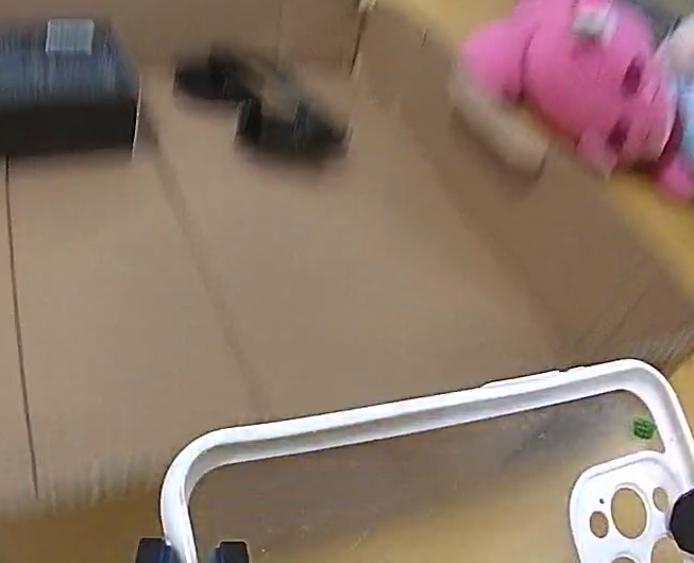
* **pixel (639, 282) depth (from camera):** 0.285 metres
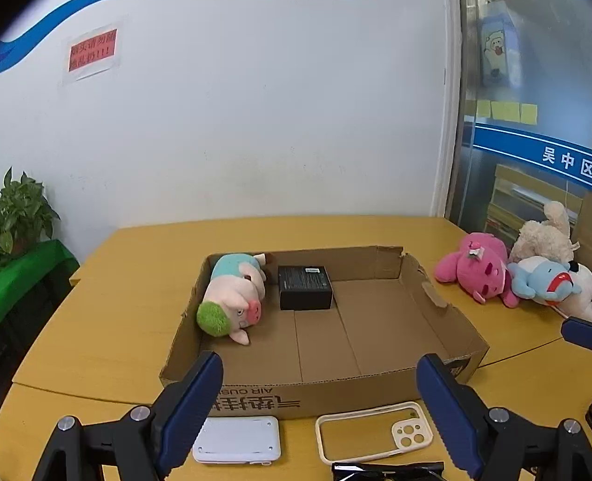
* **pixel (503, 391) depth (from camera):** 0.323 metres
